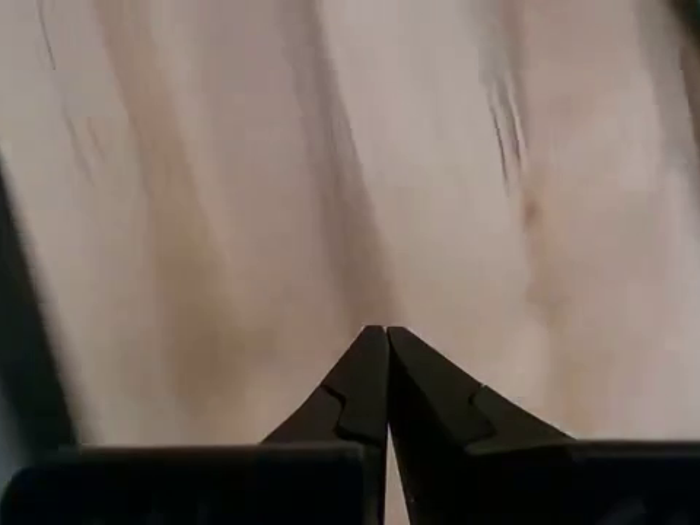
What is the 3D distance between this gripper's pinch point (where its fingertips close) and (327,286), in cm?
2.6

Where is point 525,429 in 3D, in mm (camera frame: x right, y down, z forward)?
(23, 22, 61)

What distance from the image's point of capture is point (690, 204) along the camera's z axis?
12.2 cm

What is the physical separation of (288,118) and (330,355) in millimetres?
63

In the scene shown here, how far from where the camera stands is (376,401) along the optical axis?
0.226ft

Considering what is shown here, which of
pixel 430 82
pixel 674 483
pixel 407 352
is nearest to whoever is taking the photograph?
pixel 674 483

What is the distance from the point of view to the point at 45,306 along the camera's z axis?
12.6 cm

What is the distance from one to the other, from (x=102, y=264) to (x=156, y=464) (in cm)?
10.6

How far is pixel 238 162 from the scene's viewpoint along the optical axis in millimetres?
122

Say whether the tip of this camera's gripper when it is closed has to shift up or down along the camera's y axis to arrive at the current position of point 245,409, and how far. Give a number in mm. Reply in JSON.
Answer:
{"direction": "down", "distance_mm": 21}

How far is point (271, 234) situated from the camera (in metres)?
0.124

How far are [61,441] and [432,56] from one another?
144mm

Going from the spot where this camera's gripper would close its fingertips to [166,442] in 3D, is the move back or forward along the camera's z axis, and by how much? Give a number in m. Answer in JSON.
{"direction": "forward", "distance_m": 0.020}

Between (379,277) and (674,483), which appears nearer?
(674,483)

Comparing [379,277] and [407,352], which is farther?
[379,277]

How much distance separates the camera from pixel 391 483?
0.130 metres

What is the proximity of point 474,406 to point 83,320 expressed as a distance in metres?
0.107

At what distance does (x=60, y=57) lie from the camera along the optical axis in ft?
0.392

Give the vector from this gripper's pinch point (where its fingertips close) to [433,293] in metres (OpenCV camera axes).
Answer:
(0.012, -0.011, 0.016)

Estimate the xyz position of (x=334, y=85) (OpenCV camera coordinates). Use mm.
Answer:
(-4, -45, 120)

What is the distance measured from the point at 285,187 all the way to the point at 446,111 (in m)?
0.046

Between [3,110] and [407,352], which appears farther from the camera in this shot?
[3,110]

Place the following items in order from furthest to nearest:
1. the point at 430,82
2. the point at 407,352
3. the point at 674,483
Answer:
the point at 430,82 > the point at 407,352 > the point at 674,483

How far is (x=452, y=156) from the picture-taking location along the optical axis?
0.121 m

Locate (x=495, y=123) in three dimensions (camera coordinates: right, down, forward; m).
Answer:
(0.037, -0.036, 0.120)

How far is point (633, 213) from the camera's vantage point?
0.401ft
